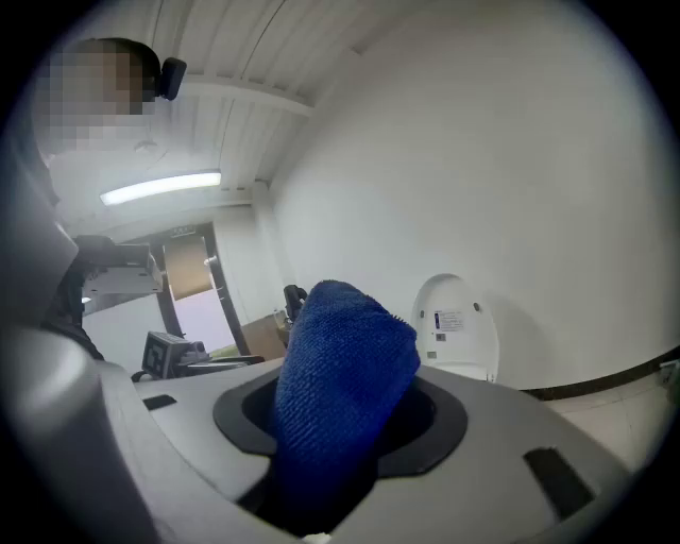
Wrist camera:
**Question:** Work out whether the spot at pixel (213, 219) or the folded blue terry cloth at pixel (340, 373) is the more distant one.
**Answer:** The spot at pixel (213, 219)

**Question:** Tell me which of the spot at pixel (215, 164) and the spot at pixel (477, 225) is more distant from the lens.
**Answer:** The spot at pixel (215, 164)

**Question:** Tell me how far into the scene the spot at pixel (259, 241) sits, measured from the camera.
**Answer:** Roughly 213.5 cm

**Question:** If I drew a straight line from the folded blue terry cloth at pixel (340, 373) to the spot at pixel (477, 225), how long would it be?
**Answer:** Roughly 82.3 cm

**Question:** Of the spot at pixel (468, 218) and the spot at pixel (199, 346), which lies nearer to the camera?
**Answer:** The spot at pixel (199, 346)

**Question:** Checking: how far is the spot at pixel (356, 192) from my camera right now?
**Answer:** Roughly 104.4 cm

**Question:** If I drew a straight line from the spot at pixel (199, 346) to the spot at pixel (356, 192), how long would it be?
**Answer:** Roughly 113.1 cm

